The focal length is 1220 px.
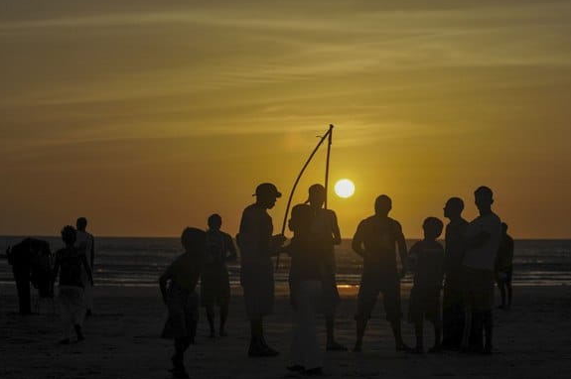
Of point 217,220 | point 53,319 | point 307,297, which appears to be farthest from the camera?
point 53,319

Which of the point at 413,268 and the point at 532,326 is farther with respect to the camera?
the point at 532,326

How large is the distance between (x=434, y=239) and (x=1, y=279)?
4312cm

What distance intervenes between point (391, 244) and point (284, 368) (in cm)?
267

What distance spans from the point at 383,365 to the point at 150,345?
4.13m

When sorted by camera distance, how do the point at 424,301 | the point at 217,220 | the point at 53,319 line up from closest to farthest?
the point at 424,301 → the point at 217,220 → the point at 53,319

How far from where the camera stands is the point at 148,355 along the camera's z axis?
1548cm

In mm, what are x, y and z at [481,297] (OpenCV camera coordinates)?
(2465, 1358, 15311)

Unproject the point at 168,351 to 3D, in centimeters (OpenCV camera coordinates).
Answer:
(-153, 212, 1597)

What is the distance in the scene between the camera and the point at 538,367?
13.7 metres

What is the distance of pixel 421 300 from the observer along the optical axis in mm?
16036

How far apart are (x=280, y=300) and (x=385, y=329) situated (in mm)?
11338

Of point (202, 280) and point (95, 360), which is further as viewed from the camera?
point (202, 280)

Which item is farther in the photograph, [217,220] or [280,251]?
[217,220]

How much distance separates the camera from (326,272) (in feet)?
46.5

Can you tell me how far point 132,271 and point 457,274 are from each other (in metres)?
61.1

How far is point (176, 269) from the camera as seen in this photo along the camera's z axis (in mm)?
12941

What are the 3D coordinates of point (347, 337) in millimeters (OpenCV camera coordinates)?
(950, 2290, 18813)

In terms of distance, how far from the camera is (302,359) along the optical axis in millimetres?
13276

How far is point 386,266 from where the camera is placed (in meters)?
15.8

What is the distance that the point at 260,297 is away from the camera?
15492 millimetres

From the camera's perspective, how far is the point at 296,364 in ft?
43.9

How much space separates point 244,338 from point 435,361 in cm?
457
